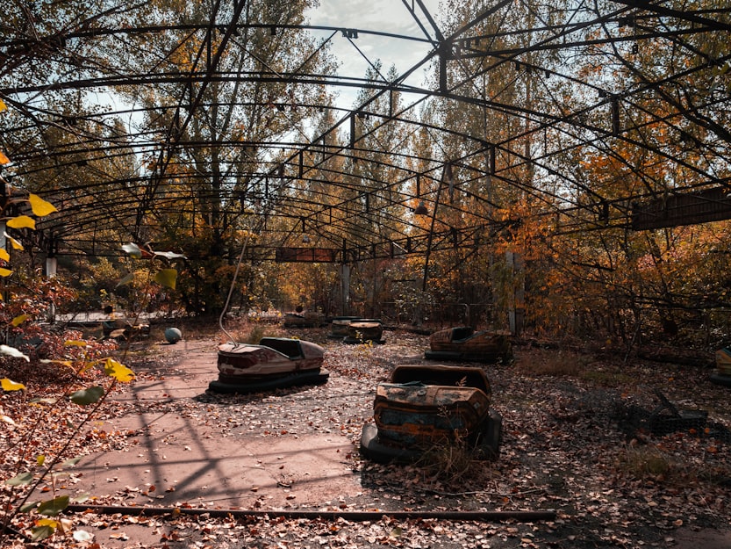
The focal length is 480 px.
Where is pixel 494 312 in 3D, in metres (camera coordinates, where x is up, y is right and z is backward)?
(-0.99, 3.36, -12.76)

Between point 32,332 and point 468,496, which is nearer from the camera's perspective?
point 468,496

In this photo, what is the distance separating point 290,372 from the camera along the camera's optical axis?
25.6ft

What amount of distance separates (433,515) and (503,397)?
3.90 m

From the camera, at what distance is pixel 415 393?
4.39 m

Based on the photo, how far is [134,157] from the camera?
22.1m

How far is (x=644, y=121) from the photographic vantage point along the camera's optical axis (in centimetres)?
1028

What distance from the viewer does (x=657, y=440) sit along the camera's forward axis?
15.5 ft

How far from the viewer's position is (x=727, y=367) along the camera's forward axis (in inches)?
292

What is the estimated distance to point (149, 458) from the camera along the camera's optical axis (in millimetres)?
4414

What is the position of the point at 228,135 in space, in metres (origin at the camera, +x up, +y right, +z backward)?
(4.93, -4.88, -17.06)

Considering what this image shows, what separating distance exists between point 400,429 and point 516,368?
5504mm

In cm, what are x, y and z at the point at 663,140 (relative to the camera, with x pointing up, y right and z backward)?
(278, 621, -1030)

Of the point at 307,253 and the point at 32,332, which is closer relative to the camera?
the point at 32,332

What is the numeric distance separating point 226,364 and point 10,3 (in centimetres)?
516

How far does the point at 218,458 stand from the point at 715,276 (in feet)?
35.3

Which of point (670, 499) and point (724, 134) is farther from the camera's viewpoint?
point (724, 134)

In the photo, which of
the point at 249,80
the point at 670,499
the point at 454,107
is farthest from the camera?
the point at 454,107

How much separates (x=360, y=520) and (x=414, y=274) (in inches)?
679

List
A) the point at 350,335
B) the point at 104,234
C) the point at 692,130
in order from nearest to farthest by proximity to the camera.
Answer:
the point at 692,130 → the point at 350,335 → the point at 104,234

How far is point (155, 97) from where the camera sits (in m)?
16.8

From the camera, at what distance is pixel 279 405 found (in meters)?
6.60

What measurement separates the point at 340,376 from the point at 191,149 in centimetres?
1139
